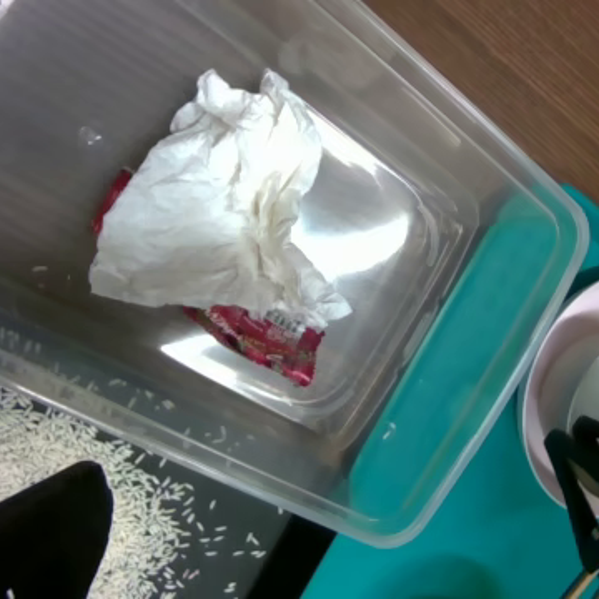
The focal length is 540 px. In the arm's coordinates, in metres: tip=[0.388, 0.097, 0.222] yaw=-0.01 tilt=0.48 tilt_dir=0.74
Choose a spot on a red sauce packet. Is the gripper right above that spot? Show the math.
Red sauce packet: pixel (272, 340)
Going straight down, the gripper lands at: (233, 318)
Gap right in the picture ≈ 0.019 m
Gap up in the picture ≈ -0.013 m
Picture right, in the arm's axes = (cos(yaw), sin(yaw)) = (cos(-0.01), sin(-0.01)) = (1.000, -0.010)
Picture up, in the arm's axes = (-sin(yaw), cos(yaw)) = (0.010, 1.000)
Move = gap right * picture right + gap up * picture up = 0.019 * (1.000, -0.010) + (-0.013) * (0.010, 1.000) = (0.019, -0.013) m
Target = tip + move = (0.388, 0.097) + (0.019, -0.013) = (0.407, 0.084) m
Distance to move = sqrt(0.019^2 + (-0.013)^2) = 0.023 m
Lined up (within 0.02 m)? 0.023 >= 0.02, so no
